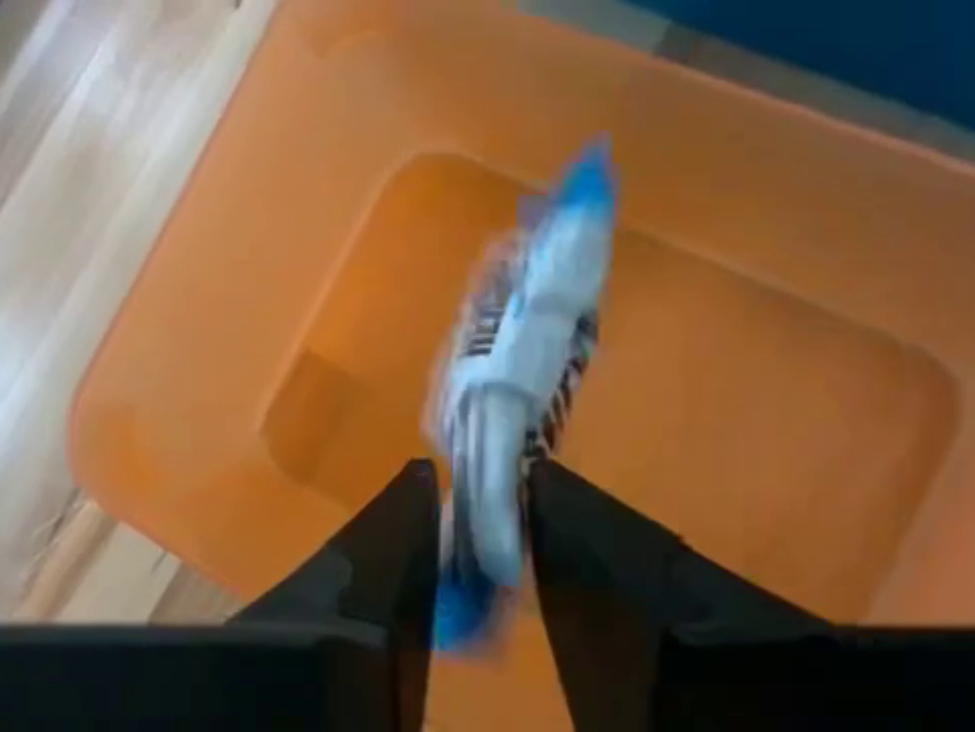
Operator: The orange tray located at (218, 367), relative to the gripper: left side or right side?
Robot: Left.
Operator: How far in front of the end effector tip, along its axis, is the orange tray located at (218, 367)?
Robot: ~7 cm.
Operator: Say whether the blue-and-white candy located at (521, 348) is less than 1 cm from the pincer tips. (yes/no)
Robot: No.
